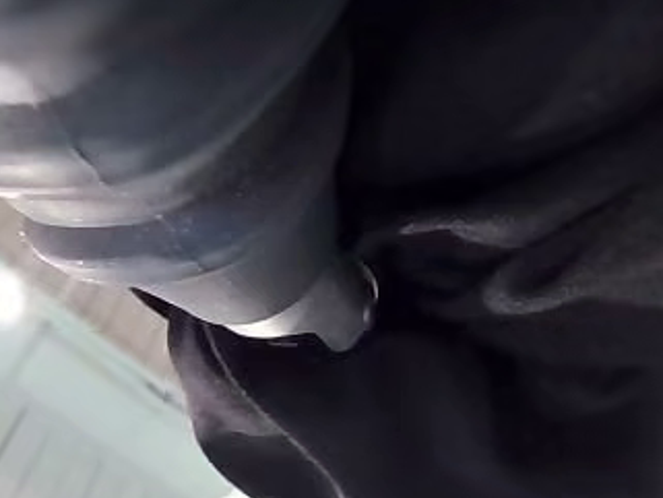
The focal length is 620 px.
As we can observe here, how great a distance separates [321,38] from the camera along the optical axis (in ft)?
0.195

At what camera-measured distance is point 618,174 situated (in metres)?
0.069

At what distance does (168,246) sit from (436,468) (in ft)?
0.209

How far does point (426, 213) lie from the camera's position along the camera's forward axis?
0.077 meters

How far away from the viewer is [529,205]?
7.3 centimetres

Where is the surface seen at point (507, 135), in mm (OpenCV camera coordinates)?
(18, -11, 68)

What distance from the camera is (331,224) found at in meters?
0.082

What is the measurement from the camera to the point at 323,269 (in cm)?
8.7

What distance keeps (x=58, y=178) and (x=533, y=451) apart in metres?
0.086

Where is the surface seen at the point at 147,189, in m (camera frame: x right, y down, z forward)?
(-0.018, -0.006, 0.062)

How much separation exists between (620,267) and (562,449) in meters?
0.045

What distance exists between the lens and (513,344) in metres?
0.100

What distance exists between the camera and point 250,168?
0.068 metres

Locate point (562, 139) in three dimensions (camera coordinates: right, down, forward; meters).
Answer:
(0.023, -0.011, 0.068)

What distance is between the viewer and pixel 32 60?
50 mm

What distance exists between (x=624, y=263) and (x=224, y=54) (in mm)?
48

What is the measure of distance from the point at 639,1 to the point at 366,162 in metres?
0.030
